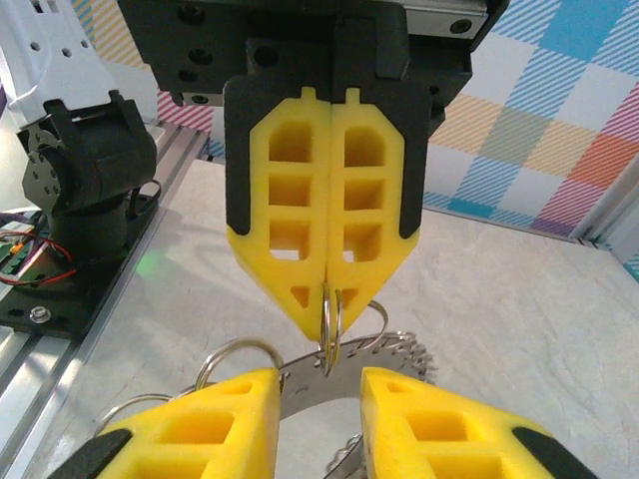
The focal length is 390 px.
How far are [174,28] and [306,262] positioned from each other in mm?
67

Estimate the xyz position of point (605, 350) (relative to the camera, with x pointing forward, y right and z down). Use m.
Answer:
(0.461, 0.345, 0.130)

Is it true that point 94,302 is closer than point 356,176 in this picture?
No

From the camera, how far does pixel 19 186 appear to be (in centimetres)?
42.9

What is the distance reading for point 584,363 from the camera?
43.4cm

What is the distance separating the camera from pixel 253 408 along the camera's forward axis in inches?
2.77

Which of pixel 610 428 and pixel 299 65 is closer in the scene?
pixel 299 65

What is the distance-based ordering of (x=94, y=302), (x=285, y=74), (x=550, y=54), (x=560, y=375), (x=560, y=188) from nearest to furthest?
(x=285, y=74) → (x=94, y=302) → (x=560, y=375) → (x=550, y=54) → (x=560, y=188)

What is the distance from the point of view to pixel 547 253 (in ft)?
1.990

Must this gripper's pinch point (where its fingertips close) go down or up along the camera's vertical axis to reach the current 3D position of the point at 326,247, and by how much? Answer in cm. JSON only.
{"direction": "up", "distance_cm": 3.3}

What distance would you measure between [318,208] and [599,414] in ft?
1.435

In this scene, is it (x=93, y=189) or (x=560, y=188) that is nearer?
(x=93, y=189)

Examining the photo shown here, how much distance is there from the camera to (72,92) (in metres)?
0.277

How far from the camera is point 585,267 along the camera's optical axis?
1.982 feet

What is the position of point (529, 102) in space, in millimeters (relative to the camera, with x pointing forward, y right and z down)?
(602, 332, -215)

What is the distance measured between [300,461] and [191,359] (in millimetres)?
116

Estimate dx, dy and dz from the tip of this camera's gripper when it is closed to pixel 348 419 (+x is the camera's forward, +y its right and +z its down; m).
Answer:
(0.222, 0.026, 0.109)

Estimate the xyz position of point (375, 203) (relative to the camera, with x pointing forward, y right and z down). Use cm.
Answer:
(10.4, 1.6, -1.0)

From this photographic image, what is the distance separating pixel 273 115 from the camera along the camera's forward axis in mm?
95

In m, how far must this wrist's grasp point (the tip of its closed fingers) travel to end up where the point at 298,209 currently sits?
0.044

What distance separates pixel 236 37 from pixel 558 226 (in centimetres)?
81.6

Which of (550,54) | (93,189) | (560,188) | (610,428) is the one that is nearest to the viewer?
(93,189)

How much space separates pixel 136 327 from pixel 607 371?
494 millimetres

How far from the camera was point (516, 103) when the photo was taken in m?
0.603

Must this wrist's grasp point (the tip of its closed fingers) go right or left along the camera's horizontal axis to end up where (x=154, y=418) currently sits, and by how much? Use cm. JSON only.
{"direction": "left", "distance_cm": 2.9}

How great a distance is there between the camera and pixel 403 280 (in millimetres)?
467
